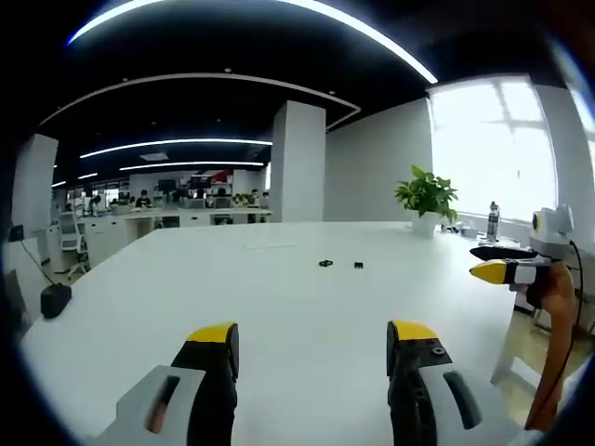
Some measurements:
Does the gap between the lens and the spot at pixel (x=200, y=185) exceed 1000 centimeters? no
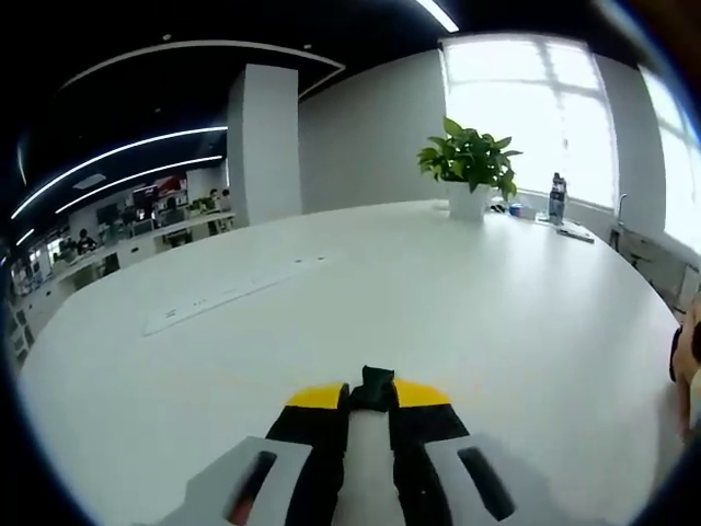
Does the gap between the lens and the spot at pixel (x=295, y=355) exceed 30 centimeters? no
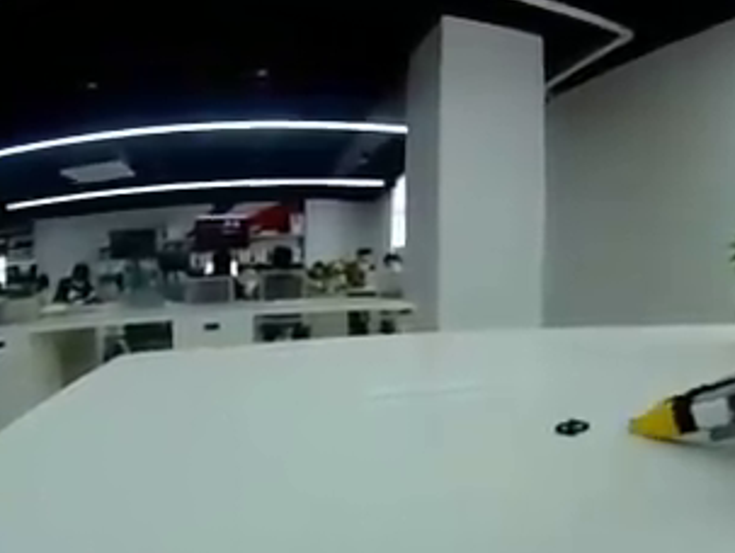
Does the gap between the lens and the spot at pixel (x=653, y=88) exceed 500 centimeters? no
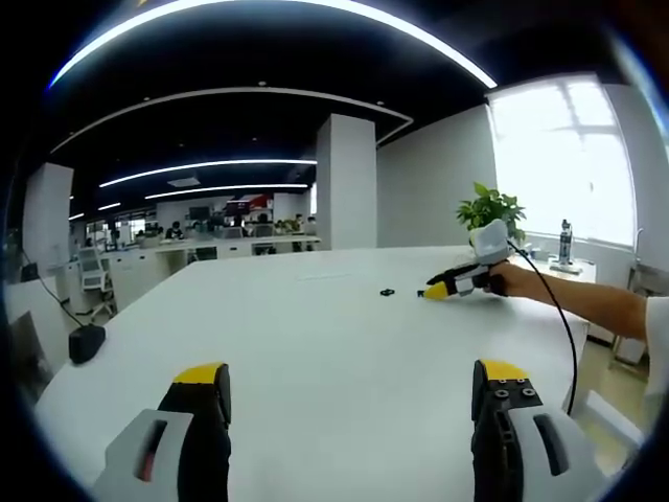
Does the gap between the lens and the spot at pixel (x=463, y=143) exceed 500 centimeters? no
